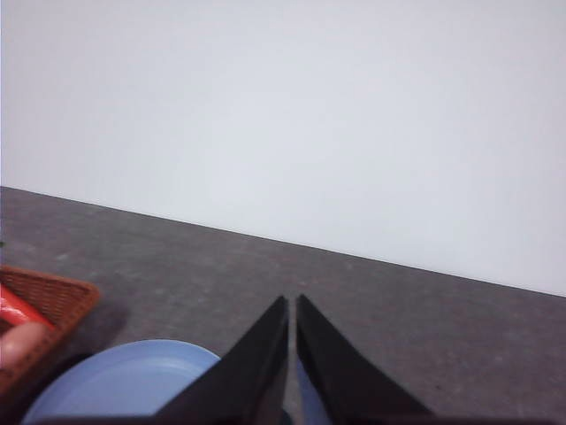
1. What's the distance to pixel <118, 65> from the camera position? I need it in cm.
The depth is 74.7 cm.
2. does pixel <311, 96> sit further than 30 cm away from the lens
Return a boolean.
True
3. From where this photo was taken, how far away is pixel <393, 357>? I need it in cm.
Depth: 53.4 cm.
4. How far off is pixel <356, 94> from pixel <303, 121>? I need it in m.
Just about 0.103 m.
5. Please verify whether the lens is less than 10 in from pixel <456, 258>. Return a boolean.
False
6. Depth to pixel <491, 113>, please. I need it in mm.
That's 636 mm.
